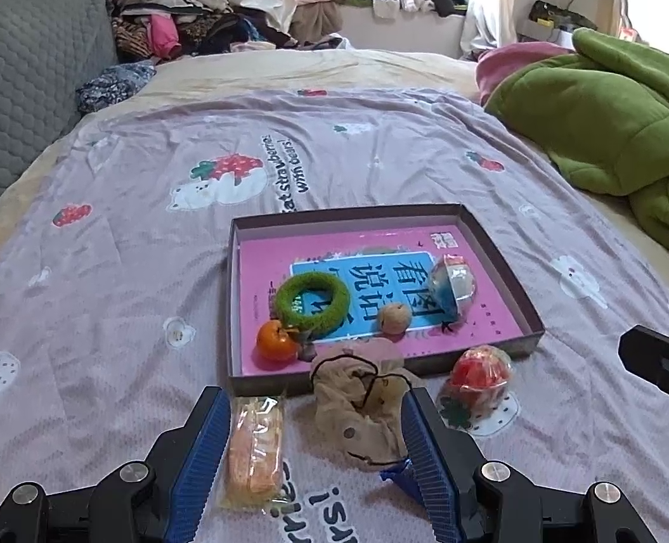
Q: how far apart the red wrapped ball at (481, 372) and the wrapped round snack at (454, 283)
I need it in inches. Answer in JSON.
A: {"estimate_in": 4.2}
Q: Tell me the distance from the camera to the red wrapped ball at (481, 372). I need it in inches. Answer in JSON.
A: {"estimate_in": 11.0}
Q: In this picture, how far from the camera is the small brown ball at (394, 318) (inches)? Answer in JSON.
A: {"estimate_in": 14.0}
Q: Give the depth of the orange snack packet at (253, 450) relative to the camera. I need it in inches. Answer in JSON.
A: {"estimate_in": 10.2}
